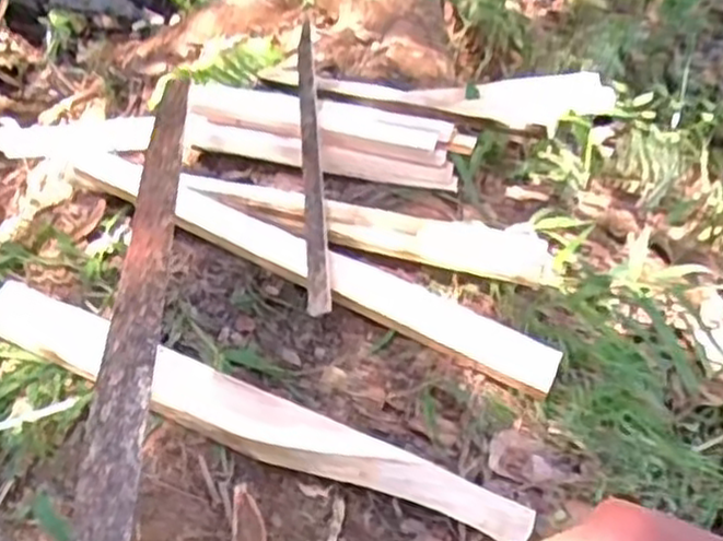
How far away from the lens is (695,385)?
3.427ft

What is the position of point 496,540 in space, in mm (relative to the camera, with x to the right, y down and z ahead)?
(131, 264, 787)

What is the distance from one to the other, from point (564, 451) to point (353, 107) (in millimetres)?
562

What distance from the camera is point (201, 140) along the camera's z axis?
1210 mm

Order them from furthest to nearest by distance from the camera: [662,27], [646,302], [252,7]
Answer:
[662,27] > [252,7] > [646,302]

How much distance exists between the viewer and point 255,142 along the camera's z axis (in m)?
1.187

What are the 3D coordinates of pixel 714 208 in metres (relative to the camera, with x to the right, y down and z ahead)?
(0.630, -0.111, 1.469)

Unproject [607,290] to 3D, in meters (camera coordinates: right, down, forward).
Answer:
(0.320, 0.026, 1.062)

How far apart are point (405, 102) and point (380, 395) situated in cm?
48.4

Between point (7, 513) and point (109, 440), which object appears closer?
point (109, 440)

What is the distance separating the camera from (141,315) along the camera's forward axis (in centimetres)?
68.2

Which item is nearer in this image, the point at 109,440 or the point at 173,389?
the point at 109,440

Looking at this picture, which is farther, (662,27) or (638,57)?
(662,27)

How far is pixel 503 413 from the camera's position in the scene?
935 millimetres

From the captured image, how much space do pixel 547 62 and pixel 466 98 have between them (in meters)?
0.416

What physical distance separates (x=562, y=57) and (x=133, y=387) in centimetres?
124.5

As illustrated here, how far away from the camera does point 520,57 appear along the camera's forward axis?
1655 mm

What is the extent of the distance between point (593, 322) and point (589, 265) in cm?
11.0

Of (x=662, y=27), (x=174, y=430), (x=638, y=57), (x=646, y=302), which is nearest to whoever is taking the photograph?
(x=174, y=430)

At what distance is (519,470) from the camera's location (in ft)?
2.865

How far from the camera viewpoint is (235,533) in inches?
31.87

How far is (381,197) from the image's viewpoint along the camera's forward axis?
1126 mm

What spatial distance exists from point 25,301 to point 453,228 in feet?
1.800
